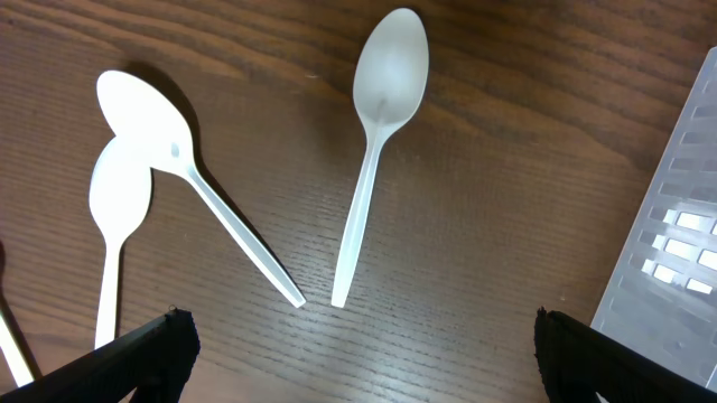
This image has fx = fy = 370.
Where is the white perforated plastic tray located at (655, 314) left-right relative to the gripper fingers, and how far (centimetres)? No need to be exact. Reply in plain English.
=> It comes to 14 centimetres to the right.
How far is the white spoon located at (120, 186) from my fingertips (centimetres)? No need to be exact. Reply in plain English.
=> My estimate: 19 centimetres.
How far in the gripper's pointing direction does the white perforated plastic tray lie beyond the fingertips (centimetres)? No need to be exact. Reply in plain English.
=> 6 centimetres in the pointing direction.
